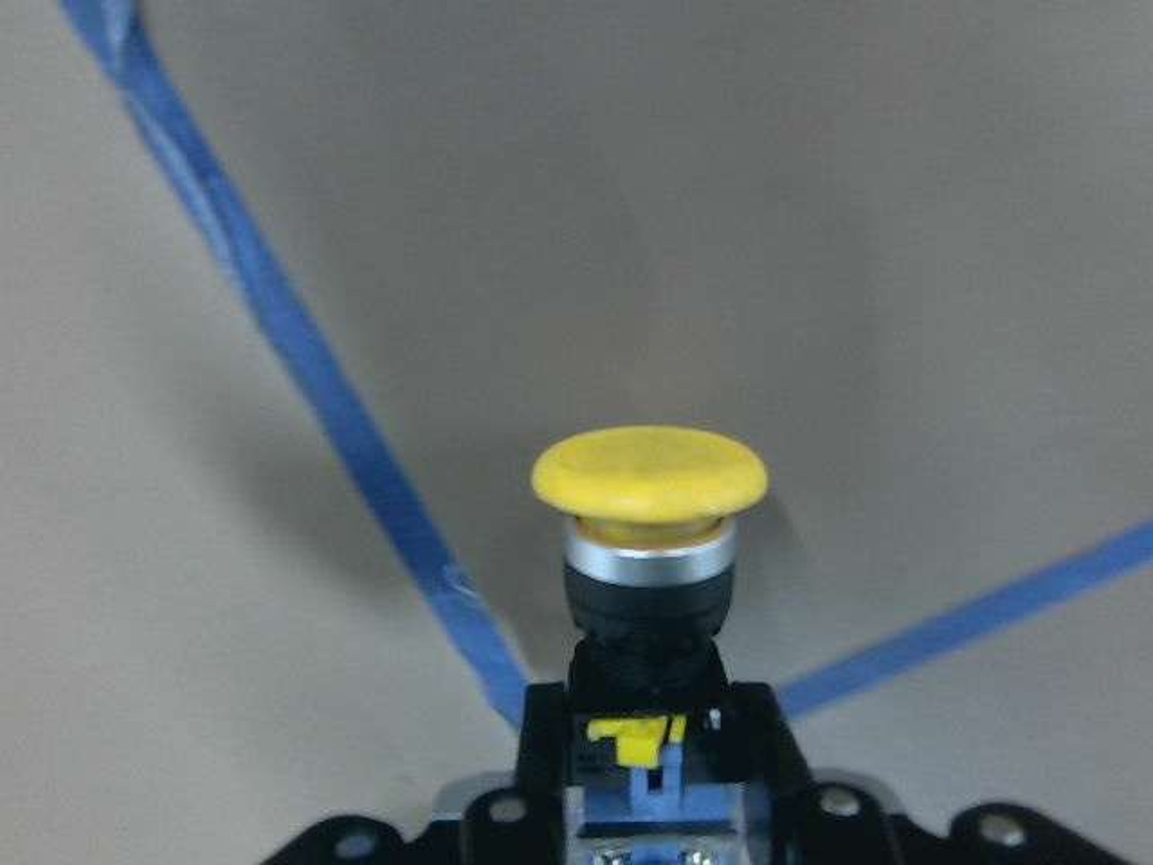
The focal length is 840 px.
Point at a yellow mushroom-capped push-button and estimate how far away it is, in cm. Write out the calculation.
Position in the image: (647, 473)
Opposite edges: (532, 475), (766, 475)
Size in pixels = 766 - 532 = 234 px
Real size ~ 4.1 cm
Distance = focal length * real size / size in pixels = 840 * 4.1 / 234 = 14.7 cm
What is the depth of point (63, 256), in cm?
17.4
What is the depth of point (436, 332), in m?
0.180
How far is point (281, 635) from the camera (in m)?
0.198
